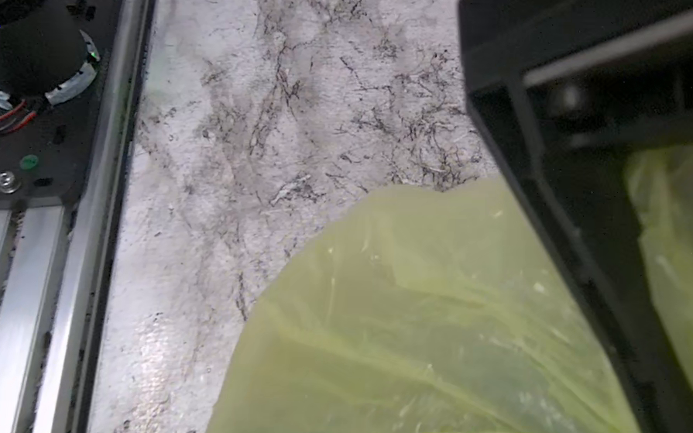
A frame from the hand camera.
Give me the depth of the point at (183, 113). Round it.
0.40 meters.
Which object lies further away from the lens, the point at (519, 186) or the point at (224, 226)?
The point at (224, 226).
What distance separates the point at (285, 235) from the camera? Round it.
0.34 meters.
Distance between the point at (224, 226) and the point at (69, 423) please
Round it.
0.13 meters.
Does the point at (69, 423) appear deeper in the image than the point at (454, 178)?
No.
